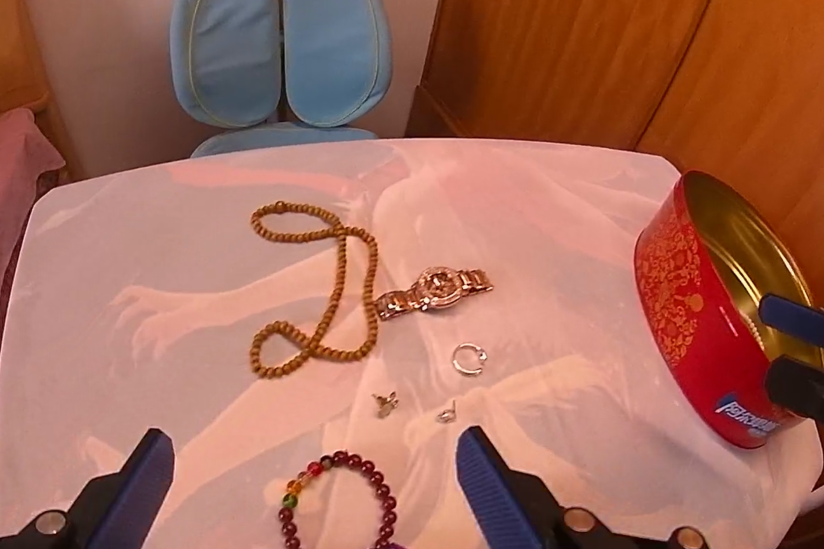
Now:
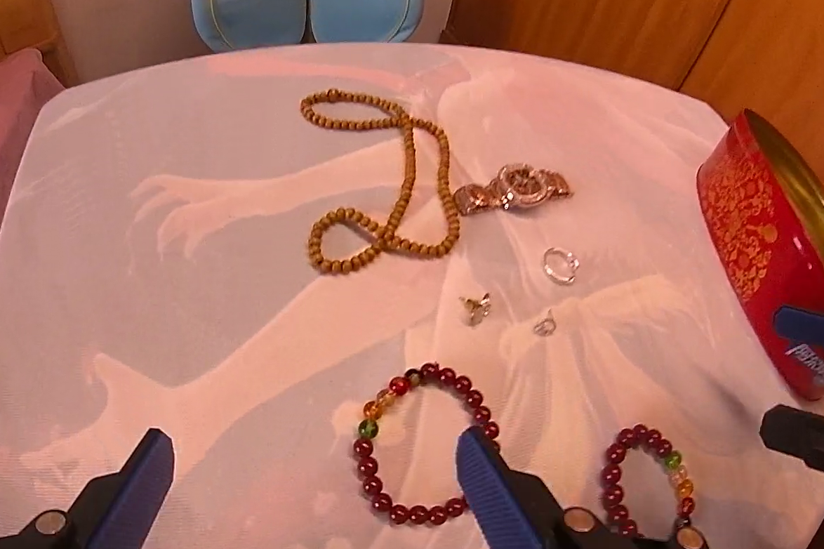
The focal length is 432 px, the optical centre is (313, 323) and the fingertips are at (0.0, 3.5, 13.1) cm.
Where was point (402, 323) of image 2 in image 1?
[322, 418]
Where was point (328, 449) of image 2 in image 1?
[261, 514]
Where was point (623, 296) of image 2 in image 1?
[532, 381]
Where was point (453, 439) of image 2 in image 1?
[360, 508]
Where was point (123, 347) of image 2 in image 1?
[108, 432]
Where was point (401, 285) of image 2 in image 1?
[323, 385]
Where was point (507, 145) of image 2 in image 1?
[434, 245]
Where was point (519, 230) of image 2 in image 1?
[433, 329]
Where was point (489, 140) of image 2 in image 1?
[417, 242]
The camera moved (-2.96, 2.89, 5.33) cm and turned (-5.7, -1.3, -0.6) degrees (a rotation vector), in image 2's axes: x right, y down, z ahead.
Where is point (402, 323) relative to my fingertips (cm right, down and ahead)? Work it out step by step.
Match in image 1: (322, 418)
Lens distortion: small
Corrected for the turn = (322, 418) rotated by (5.7, 1.3, 0.6) degrees = (331, 374)
Shift in x = 331 − 402 = -71 px
Pixels from centre = 331 − 313 = 18 px
Depth = (focal length × move right − pixels from centre × move ahead) / shift = (432 × (-2.96) − 18 × 5.33) / (-71) = (-1278.72 − 95.94) / (-71) = -1374.66 / (-71) = 19.4 cm
Right of the camera = (x − centre x) × depth / focal length = (402 − 313) × 19.4 / 432 = 4.0 cm
Down from the camera = (y − centre y) × depth / focal length = (323 − 323) × 19.4 / 432 = 0.0 cm
From the fingertips = (right, down, depth) − fingertips = (4.0, 0.0, 19.4) − (0.0, 3.5, 13.1) = (4.0, -3.5, 6.3) cm
Would the fingertips close on that exact spot? no
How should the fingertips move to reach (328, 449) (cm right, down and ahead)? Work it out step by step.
Match in image 1: (261, 514)
Lens distortion: too large to triangulate
Estimated depth ≈ 16.4 cm
Right of the camera = (x − centre x) × depth / focal length = (328 − 313) × 16.4 / 432 = 0.6 cm
Down from the camera = (y − centre y) × depth / focal length = (449 − 323) × 16.4 / 432 = 4.8 cm
From the fingertips = (right, down, depth) − fingertips = (0.6, 4.8, 16.4) − (0.0, 3.5, 13.1) = (0.6, 1.3, 3.3) cm
Would the fingertips close on that exact spot? no
